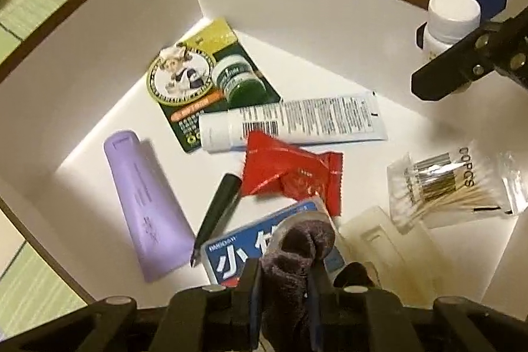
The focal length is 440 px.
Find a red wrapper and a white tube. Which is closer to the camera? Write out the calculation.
Red wrapper: pixel (274, 167), depth ≈ 29.1 cm
White tube: pixel (347, 117), depth ≈ 33.3 cm
Compare the depths: 29.1 < 33.3
Closer to the camera: red wrapper
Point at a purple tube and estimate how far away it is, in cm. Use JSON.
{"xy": [160, 232], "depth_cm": 29.4}
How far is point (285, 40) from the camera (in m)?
0.370
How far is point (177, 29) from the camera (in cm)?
39.1
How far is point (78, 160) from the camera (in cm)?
34.3
